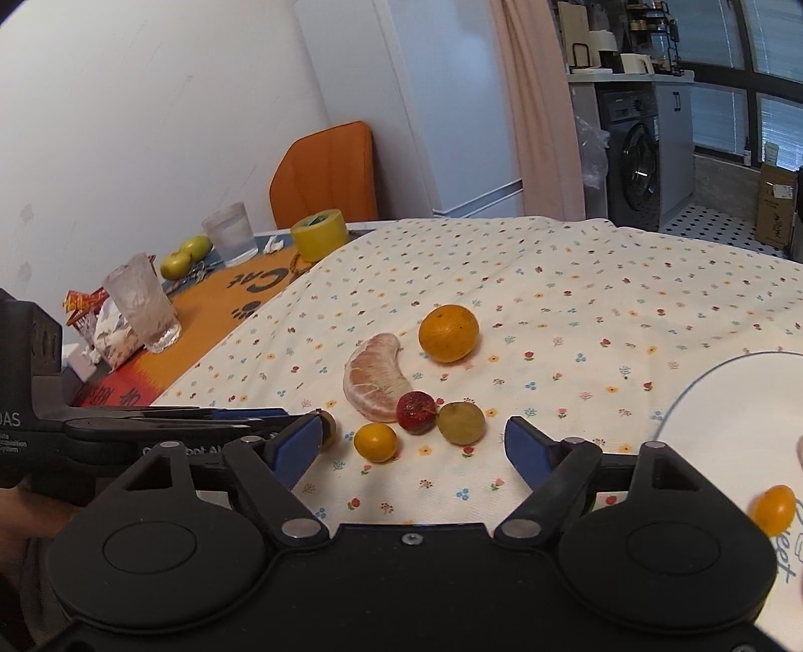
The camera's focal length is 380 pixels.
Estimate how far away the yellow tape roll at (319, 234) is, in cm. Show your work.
Actual span ≈ 7.8 cm
Edges: (296, 246), (345, 224)
Span in pixels = √((345 − 296)² + (246 − 224)²) = 54 px
Depth = focal length × actual span ÷ span in pixels = 380 × 7.8 ÷ 54 = 54.9 cm
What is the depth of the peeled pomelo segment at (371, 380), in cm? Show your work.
Actual span ≈ 4.3 cm
Edges: (343, 388), (401, 373)
Span in pixels = √((401 − 343)² + (388 − 373)²) = 60 px
Depth = focal length × actual span ÷ span in pixels = 380 × 4.3 ÷ 60 = 27.2 cm
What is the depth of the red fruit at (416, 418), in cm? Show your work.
Actual span ≈ 2.7 cm
Edges: (416, 391), (416, 434)
Span in pixels = 434 − 391 = 43 px
Depth = focal length × actual span ÷ span in pixels = 380 × 2.7 ÷ 43 = 23.9 cm
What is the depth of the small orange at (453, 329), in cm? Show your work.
Actual span ≈ 4.4 cm
Edges: (423, 350), (474, 316)
Span in pixels = √((474 − 423)² + (350 − 316)²) = 61 px
Depth = focal length × actual span ÷ span in pixels = 380 × 4.4 ÷ 61 = 27.4 cm
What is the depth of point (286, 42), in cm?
98.6
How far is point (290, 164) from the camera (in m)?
1.170
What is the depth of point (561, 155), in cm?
104.0
